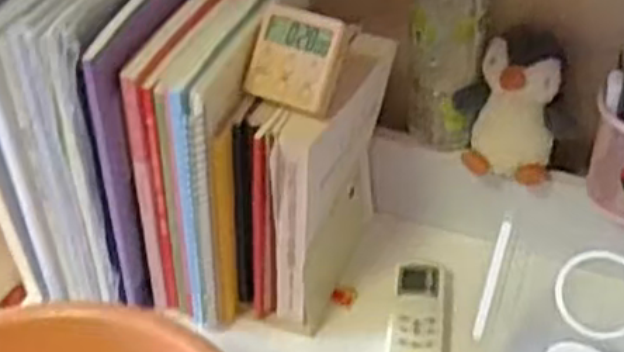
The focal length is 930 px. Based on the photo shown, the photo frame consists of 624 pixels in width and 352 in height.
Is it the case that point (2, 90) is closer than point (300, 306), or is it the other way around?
point (2, 90)

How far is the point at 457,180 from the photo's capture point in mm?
833

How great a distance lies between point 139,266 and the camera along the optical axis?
77.2cm

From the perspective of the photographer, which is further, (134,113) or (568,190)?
(568,190)

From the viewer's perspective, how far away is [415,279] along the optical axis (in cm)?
79.9

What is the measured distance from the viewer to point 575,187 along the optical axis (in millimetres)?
771

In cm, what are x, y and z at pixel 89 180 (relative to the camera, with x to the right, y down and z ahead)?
(-16.7, 0.4, 69.6)

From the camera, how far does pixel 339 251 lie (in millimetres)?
827

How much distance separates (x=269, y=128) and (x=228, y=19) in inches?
3.47

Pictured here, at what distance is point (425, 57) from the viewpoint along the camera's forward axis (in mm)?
761

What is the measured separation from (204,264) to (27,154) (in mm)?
162

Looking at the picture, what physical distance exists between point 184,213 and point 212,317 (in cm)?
12.4

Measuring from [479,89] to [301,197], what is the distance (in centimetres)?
18.6

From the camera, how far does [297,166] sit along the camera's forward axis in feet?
2.196

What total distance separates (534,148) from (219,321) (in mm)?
302

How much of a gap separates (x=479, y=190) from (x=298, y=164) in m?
0.221

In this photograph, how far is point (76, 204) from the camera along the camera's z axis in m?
0.735

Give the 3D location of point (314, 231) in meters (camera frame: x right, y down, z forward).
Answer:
(0.002, 0.044, 0.740)

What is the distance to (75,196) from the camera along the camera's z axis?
731mm

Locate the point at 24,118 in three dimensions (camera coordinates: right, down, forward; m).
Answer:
(-0.210, -0.042, 0.681)

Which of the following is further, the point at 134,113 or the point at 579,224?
the point at 579,224
